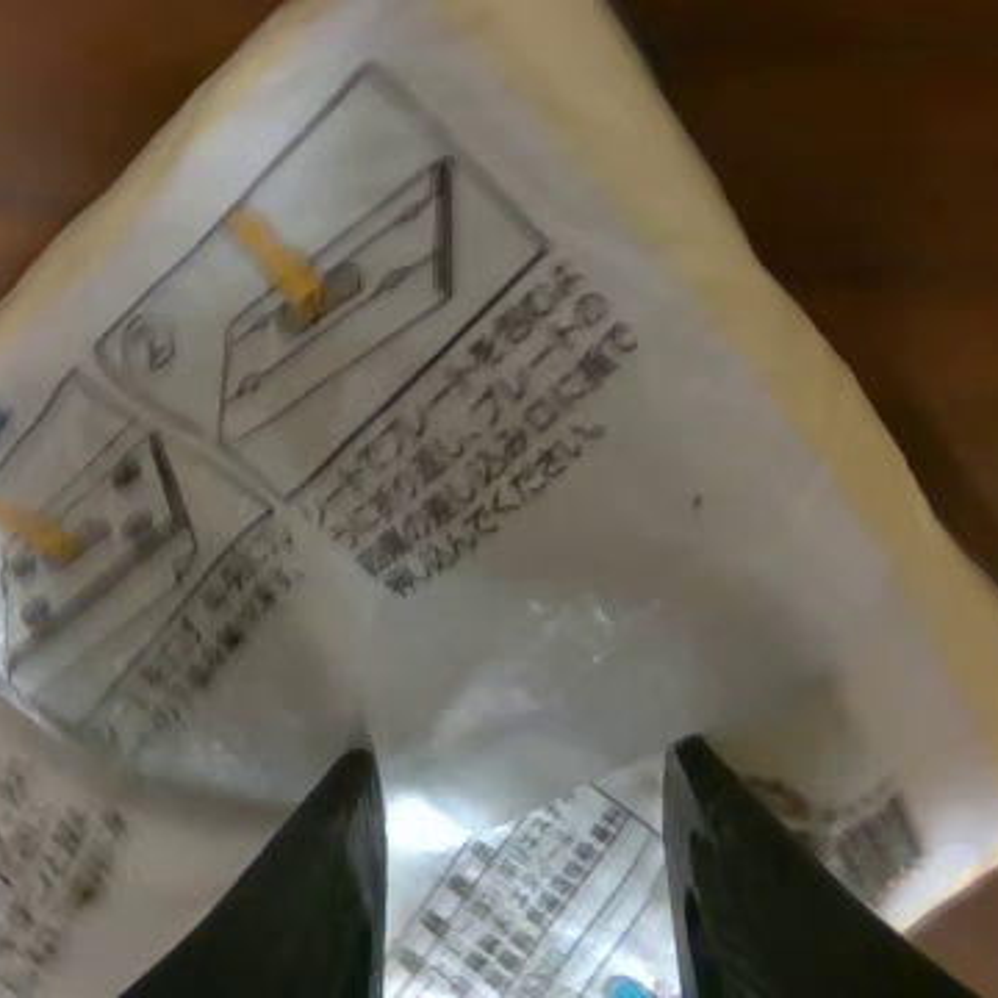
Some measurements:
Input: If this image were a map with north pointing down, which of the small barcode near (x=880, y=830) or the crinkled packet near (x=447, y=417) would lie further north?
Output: The small barcode.
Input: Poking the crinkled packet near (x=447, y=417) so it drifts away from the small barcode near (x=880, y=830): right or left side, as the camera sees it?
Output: Right.
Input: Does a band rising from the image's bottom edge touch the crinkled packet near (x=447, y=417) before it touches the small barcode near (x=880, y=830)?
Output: No.
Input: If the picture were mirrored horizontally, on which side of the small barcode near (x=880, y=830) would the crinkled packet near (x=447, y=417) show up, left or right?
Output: Right.
